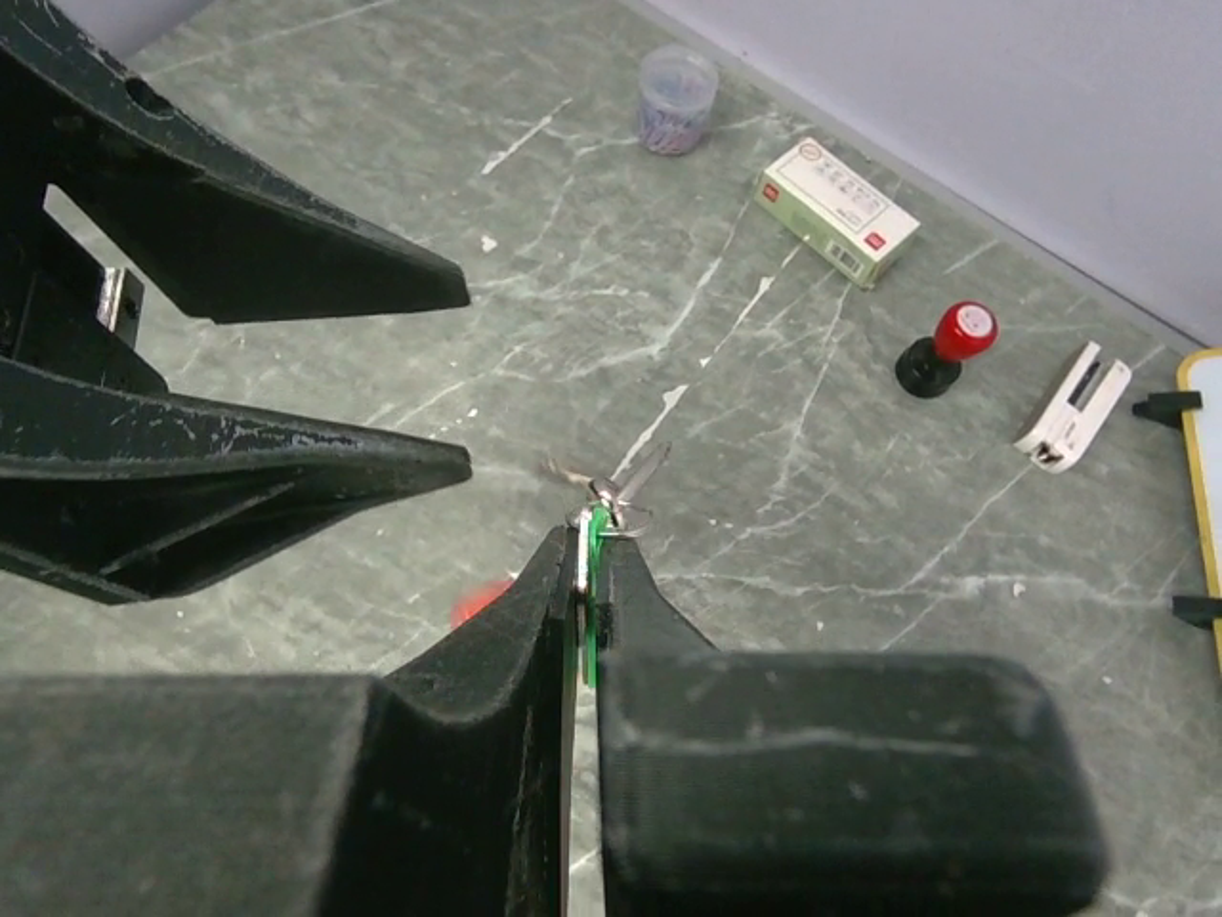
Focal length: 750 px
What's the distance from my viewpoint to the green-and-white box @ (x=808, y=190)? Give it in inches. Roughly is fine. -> Its depth is about 22 in.
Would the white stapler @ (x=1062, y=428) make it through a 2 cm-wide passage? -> No
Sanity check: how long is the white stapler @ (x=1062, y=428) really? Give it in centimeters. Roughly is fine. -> It measures roughly 8 cm.
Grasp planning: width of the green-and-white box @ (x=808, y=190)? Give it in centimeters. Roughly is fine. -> Around 6 cm, I'd say.
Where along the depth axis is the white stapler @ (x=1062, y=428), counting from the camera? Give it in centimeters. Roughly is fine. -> About 51 cm.
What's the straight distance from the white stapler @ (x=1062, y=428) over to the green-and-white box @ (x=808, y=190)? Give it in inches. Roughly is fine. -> It's about 10 in.
